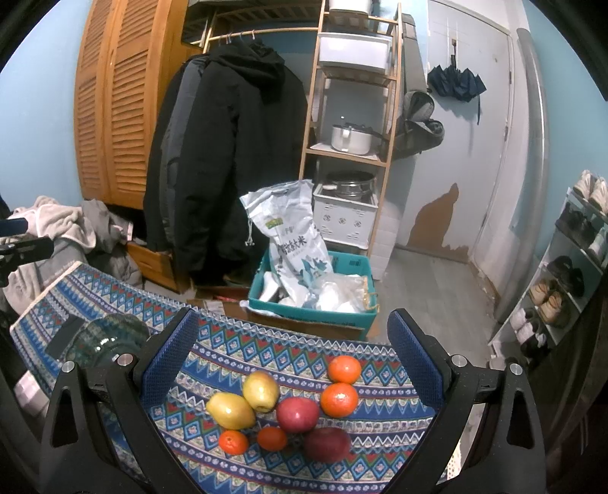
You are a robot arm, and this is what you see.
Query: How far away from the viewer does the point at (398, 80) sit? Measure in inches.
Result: 22.6
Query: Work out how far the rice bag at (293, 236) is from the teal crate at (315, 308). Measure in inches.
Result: 8.7
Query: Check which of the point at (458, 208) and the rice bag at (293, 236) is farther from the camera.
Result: point at (458, 208)
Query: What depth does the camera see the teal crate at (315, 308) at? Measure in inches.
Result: 24.5
